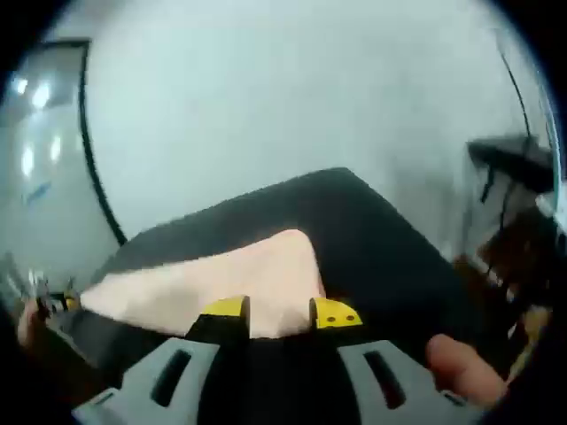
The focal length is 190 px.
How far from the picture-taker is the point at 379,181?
669 millimetres

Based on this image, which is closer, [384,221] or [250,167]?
[384,221]

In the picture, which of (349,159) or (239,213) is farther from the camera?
(349,159)

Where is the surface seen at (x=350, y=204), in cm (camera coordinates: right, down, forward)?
(12.0, -1.4, 31.6)

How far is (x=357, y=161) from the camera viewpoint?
0.636 meters

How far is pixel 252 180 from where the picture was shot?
2.209 ft

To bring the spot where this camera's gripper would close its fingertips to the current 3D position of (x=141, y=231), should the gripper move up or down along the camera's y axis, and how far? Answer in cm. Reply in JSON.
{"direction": "down", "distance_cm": 4.9}

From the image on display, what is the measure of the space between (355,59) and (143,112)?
85.1cm

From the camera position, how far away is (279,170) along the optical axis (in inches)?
25.87

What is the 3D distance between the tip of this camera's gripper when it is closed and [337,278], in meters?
0.078

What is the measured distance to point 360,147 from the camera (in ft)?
2.006

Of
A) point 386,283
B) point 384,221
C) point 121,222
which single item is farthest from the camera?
point 121,222

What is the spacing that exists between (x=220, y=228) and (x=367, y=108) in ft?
2.047

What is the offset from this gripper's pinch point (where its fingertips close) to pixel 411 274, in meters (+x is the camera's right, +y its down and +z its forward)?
(0.116, 0.007, 0.017)

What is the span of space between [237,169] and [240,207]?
187mm

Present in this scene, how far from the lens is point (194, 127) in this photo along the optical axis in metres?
0.581

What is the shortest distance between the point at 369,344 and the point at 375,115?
70.8 cm

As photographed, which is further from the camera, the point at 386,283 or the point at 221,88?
the point at 221,88

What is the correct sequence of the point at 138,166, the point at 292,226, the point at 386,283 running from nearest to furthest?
the point at 386,283 → the point at 292,226 → the point at 138,166

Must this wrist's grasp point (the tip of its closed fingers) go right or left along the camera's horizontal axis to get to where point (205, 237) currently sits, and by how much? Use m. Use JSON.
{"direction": "left", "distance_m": 0.205}

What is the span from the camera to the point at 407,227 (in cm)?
20.3

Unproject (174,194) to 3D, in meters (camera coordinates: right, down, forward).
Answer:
(-0.458, -0.075, 0.693)

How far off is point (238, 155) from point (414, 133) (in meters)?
0.694

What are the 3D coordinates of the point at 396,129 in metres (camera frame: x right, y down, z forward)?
(0.433, -0.314, 0.567)

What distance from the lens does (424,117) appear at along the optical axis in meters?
0.523

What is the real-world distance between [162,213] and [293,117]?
69.2 cm

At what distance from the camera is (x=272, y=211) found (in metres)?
0.425
